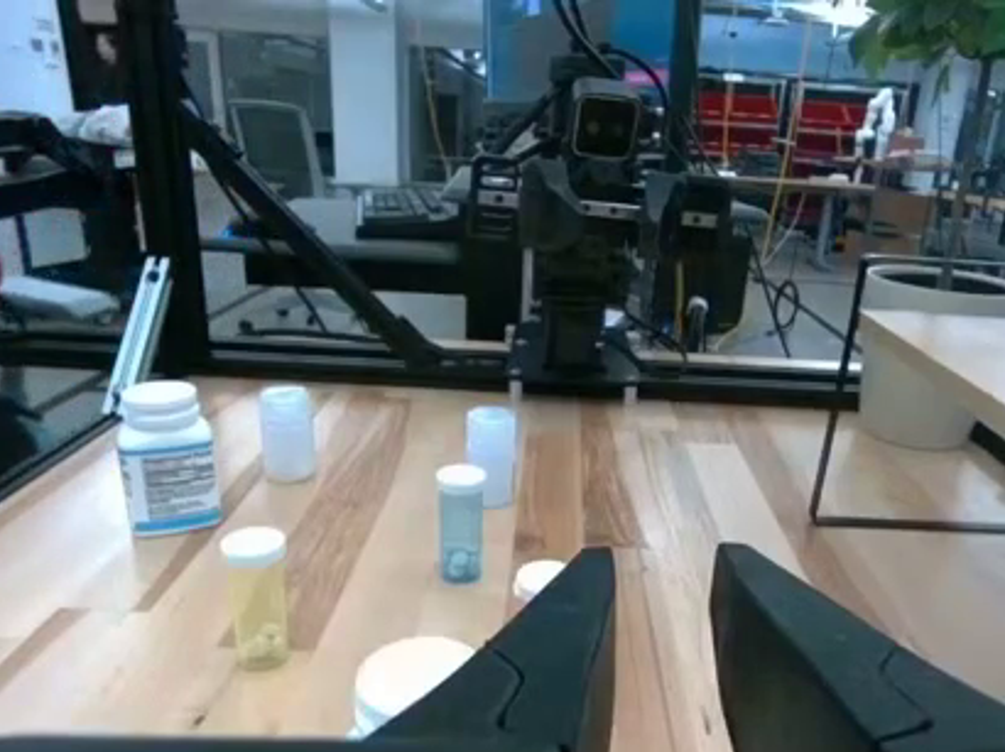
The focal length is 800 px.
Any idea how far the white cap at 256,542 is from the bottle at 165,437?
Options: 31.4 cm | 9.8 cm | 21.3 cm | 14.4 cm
14.4 cm
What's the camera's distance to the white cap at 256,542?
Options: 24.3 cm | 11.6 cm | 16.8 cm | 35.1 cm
35.1 cm
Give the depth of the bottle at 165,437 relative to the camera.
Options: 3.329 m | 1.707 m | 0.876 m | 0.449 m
0.449 m
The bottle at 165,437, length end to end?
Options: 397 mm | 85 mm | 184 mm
85 mm
